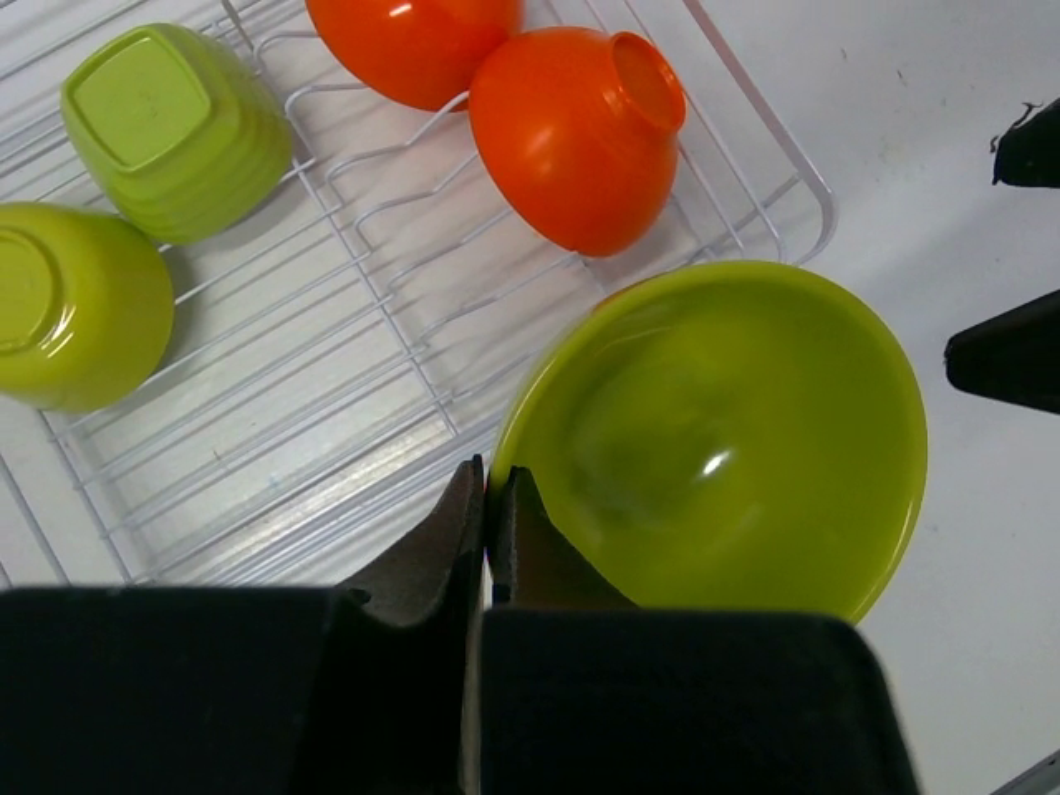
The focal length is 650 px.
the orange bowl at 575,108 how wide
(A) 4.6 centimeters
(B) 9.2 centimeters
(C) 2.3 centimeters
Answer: B
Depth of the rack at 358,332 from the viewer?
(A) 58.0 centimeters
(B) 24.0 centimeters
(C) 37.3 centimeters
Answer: C
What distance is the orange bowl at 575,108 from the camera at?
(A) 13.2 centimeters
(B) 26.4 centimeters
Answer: B
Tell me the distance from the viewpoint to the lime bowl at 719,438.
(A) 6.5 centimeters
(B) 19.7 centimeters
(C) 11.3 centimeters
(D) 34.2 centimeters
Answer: B
